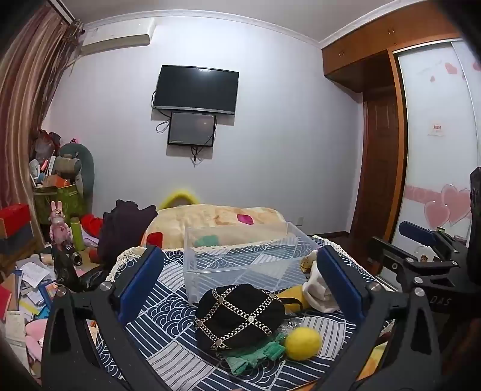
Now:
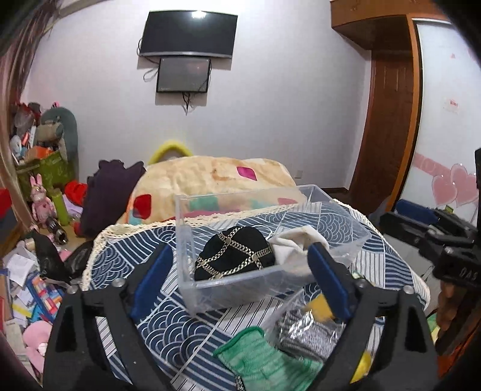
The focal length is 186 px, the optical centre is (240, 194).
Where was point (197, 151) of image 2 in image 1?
[203, 200]
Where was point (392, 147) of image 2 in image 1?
[388, 184]
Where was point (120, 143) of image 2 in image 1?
[133, 187]
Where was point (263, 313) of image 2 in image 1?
hidden
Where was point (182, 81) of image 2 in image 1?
[190, 136]
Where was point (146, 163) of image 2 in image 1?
[158, 208]
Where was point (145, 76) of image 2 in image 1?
[158, 128]
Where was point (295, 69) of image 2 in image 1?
[292, 122]
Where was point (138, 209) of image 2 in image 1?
[151, 244]
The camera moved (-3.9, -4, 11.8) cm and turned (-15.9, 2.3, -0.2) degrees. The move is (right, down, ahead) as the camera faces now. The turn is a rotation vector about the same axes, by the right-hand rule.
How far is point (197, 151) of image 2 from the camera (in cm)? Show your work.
In image 1: (203, 200)
Lens distortion: small
Without the rotation = (203, 200) rotated by (15.9, -2.3, 0.2) degrees = (194, 147)
Shift in y = 147 - 151 = -4 px, too small to triangulate
Depth by eye ≈ 150.7 cm
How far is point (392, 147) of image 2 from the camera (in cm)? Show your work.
In image 1: (388, 184)
Lens distortion: too large to triangulate
Depth by eye ≈ 147.3 cm
